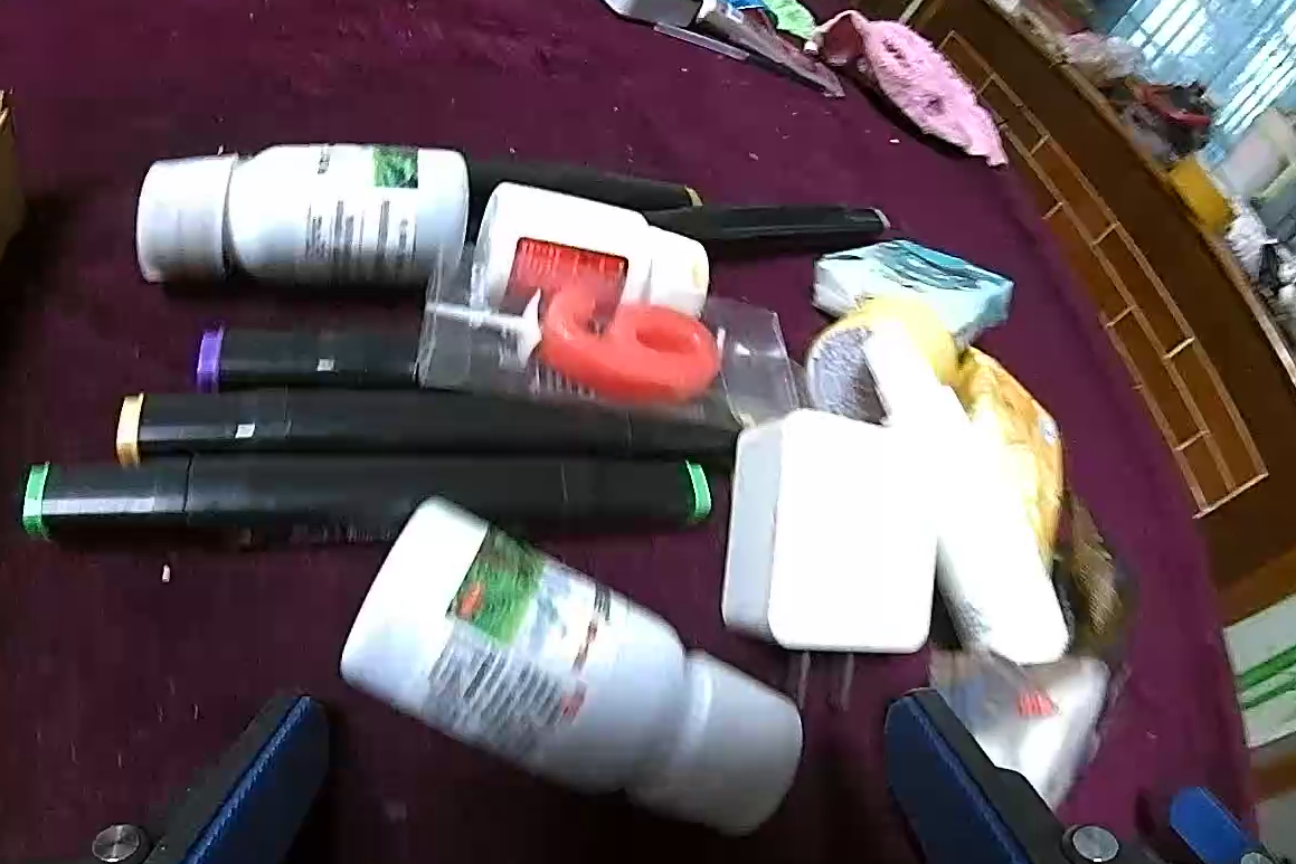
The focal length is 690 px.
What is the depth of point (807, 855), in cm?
13.8
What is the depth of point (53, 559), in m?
0.11
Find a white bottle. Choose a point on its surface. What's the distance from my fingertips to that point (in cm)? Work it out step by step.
Where the fingertips would meet: pixel (600, 677), depth ≈ 13.1 cm
White bottle: pixel (475, 635), depth ≈ 10.3 cm
Forward = object depth - fingertip depth = 10.3 - 13.1 = -2.8 cm
Right of the fingertips ≈ -1.9 cm
Down from the fingertips ≈ -1.4 cm
Total distance = √(forward² + right² + down²) = √((-2.8)² + (-1.9)² + (-1.4)²) = 3.7 cm
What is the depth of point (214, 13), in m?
0.20
